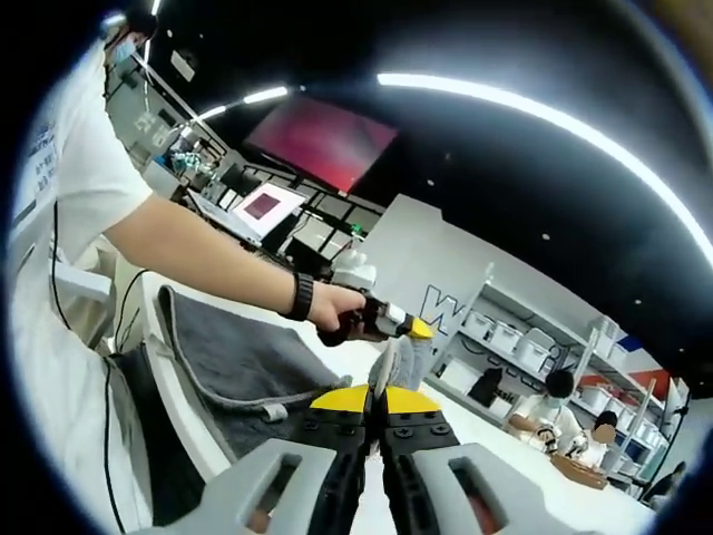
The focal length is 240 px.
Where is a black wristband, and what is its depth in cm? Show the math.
Position in the image: (303, 281)
Edge pixels: (293, 319), (307, 275)
Span in pixels = sqrt((307 - 293)^2 + (319 - 275)^2) = 46 px
Physical span: about 6.0 cm
Distance = focal length * physical span / span in pixels = 240 * 6.0 / 46 = 31.3 cm
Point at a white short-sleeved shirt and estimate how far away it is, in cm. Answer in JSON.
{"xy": [530, 407], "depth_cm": 112.7}
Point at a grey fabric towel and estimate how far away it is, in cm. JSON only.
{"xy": [256, 376], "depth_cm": 26.0}
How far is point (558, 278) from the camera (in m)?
2.426
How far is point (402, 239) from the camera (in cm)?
314.0
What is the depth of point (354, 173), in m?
0.747
